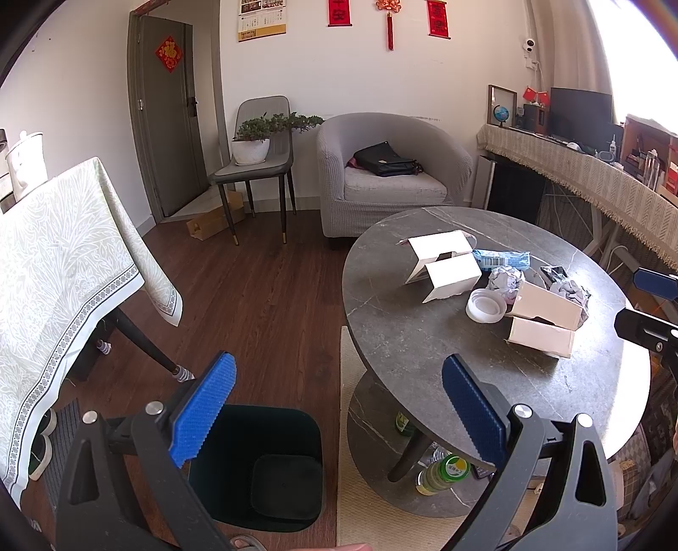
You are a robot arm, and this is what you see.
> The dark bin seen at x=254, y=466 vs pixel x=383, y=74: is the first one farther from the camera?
no
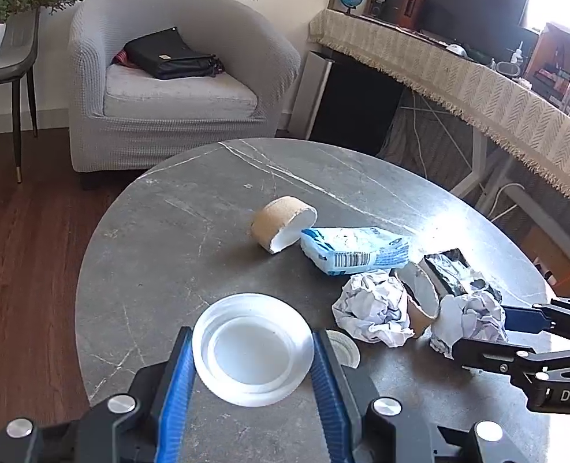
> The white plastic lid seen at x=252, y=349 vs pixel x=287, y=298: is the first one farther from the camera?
no
